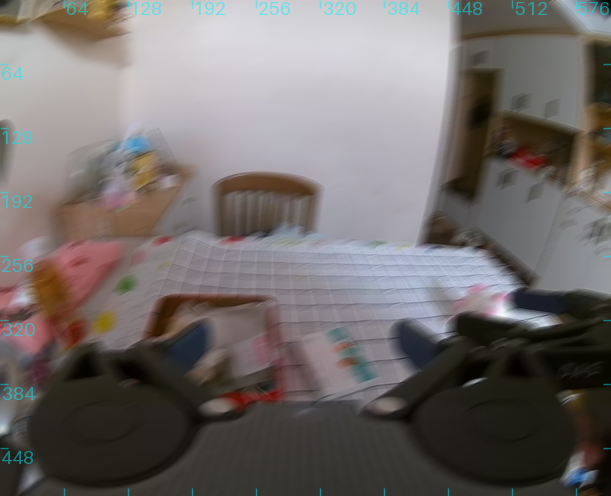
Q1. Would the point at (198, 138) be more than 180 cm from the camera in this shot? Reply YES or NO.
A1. NO.

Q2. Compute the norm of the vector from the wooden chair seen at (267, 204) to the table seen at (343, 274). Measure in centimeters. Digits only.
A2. 78.7

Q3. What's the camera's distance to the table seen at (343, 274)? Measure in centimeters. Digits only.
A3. 63.7

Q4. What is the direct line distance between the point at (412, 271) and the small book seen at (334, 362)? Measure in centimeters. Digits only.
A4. 38.1

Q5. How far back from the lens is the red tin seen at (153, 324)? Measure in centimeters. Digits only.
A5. 36.8

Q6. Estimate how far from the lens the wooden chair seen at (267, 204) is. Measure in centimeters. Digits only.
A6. 132.6

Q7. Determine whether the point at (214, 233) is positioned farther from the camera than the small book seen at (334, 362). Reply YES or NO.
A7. YES.

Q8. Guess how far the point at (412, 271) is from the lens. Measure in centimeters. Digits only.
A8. 67.3

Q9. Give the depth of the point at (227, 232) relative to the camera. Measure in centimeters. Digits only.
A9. 135.4

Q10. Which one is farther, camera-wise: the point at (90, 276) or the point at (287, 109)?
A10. point at (287, 109)

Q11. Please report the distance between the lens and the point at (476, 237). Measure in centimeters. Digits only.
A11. 258.1

